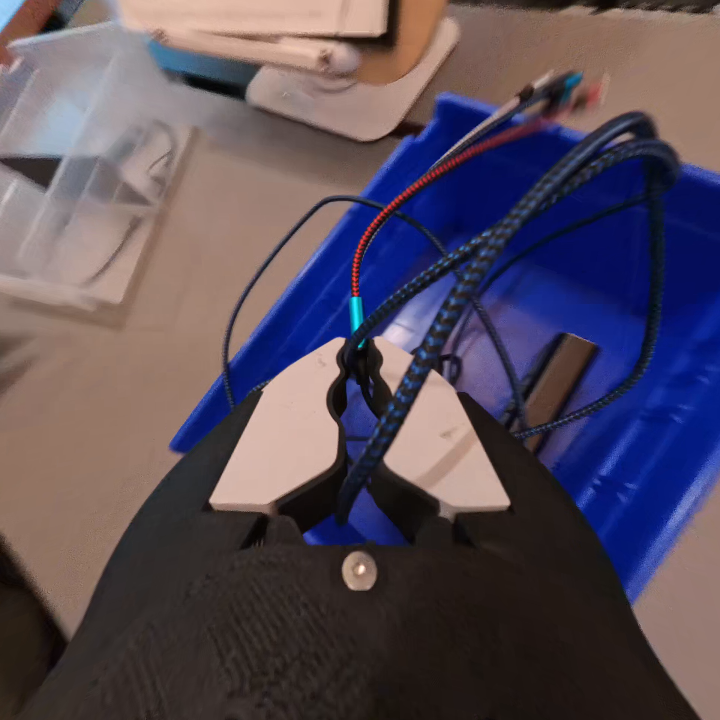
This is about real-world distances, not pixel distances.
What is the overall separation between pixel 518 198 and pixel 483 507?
8.92 inches

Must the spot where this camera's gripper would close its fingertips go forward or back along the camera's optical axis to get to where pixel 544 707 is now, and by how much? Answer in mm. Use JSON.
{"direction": "back", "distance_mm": 107}

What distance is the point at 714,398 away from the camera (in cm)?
13.3

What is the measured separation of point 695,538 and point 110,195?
63.3 cm

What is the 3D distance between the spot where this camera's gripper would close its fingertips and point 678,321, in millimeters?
214

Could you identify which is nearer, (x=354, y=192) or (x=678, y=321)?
(x=678, y=321)

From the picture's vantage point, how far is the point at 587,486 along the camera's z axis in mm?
169

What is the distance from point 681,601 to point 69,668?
0.295 metres

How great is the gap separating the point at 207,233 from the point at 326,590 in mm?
404

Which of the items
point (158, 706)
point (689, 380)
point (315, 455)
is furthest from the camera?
point (689, 380)

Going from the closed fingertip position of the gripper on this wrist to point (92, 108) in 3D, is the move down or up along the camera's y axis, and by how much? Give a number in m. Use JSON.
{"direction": "up", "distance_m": 0.252}

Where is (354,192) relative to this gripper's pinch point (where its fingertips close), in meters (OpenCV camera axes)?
(-0.006, -0.169, 0.174)

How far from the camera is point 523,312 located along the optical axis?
0.807ft

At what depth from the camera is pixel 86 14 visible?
0.562 metres

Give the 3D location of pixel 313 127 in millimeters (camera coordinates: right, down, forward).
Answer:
(-55, -273, 355)

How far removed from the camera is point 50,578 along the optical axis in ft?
0.992

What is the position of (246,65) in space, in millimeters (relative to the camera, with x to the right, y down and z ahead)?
(-154, -401, 411)

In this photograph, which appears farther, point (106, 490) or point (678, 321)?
point (106, 490)

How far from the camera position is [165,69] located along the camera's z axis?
462 mm

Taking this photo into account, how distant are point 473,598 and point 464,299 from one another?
57 millimetres

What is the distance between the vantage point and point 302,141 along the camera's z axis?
0.354 metres

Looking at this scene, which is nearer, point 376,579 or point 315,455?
point 376,579

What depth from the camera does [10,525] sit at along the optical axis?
331 mm

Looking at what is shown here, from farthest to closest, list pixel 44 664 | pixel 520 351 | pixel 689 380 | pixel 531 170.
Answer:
pixel 44 664 → pixel 520 351 → pixel 531 170 → pixel 689 380

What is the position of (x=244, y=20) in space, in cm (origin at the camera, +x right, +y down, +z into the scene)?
(-9.3, -27.2, 24.2)

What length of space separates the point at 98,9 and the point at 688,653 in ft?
3.692

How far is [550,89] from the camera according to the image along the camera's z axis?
10.7cm
